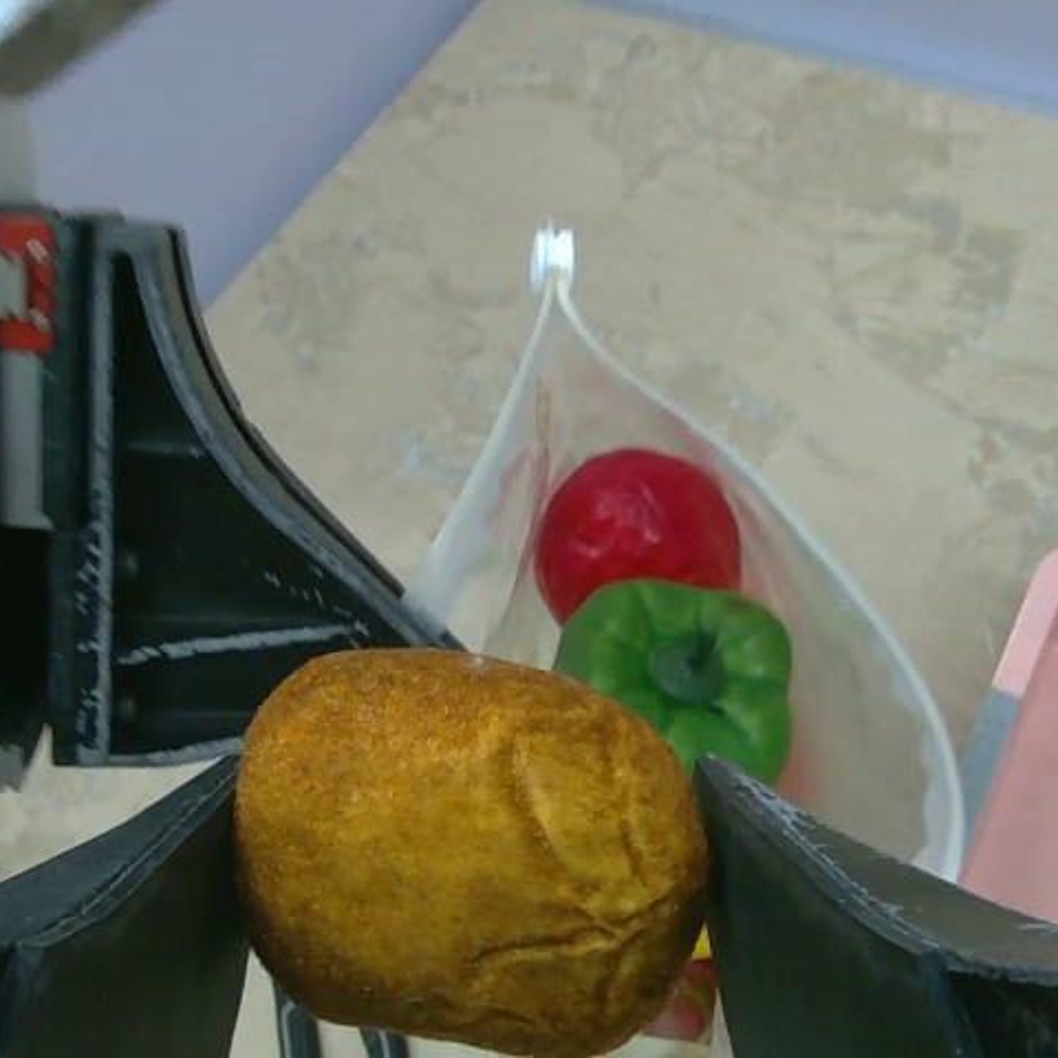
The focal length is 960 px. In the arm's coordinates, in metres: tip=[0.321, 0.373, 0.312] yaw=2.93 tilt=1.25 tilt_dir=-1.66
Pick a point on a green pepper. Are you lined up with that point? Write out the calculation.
Green pepper: at (677, 649)
Where the gripper would land, going straight down: (482, 776)
Offset right in the image ≈ 0.016 m
Offset up in the image ≈ 0.066 m
Image right, in the arm's axes = (cos(yaw), sin(yaw)) = (cos(2.93), sin(2.93)) = (-0.978, 0.210)
Image up, in the arm's axes = (-sin(yaw), cos(yaw)) = (-0.210, -0.978)
Move = offset right × image right + offset up × image up = 0.016 × (-0.978, 0.210) + 0.066 × (-0.210, -0.978) = (-0.030, -0.061) m
New position = tip + move = (0.321, 0.373) + (-0.030, -0.061) = (0.291, 0.312) m
Distance to move = √((-0.030)² + (-0.061)²) = 0.068 m
Lined up (within 0.02 m)? 0.068 ≥ 0.02, so no
